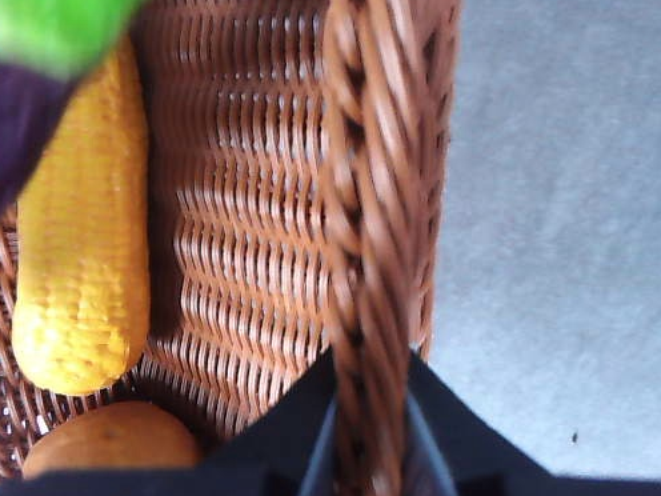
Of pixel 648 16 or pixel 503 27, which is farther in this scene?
pixel 503 27

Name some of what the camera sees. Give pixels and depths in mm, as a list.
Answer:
- orange potato (111, 442): 208 mm
- yellow vegetable (79, 246): 199 mm

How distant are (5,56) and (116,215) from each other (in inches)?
3.04

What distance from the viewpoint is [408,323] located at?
107 mm

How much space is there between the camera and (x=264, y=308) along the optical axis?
190 mm

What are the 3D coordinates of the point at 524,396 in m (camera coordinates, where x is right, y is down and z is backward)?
(0.100, 0.077, -0.306)

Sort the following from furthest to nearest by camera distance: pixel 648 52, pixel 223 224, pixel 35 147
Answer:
pixel 648 52 > pixel 223 224 > pixel 35 147

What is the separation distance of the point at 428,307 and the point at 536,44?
181 millimetres

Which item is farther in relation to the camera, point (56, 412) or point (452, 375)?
point (452, 375)

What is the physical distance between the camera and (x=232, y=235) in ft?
0.641

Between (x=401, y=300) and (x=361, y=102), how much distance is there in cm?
3.4

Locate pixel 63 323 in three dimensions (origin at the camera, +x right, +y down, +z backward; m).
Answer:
(-0.084, 0.024, -0.199)

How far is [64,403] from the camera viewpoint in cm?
23.9

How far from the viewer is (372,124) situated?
97 millimetres

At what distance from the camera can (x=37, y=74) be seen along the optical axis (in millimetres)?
138

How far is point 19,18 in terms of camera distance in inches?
5.13

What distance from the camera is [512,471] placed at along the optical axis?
80 mm

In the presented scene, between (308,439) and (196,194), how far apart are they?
131mm
